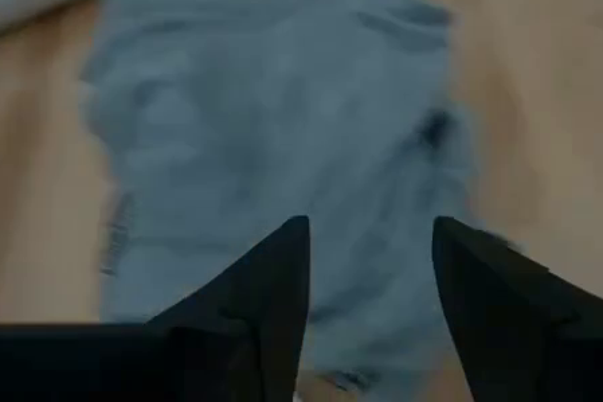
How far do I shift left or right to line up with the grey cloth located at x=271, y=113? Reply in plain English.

0.049 m to the left, approximately.

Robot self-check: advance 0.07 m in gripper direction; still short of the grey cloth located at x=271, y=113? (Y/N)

Y

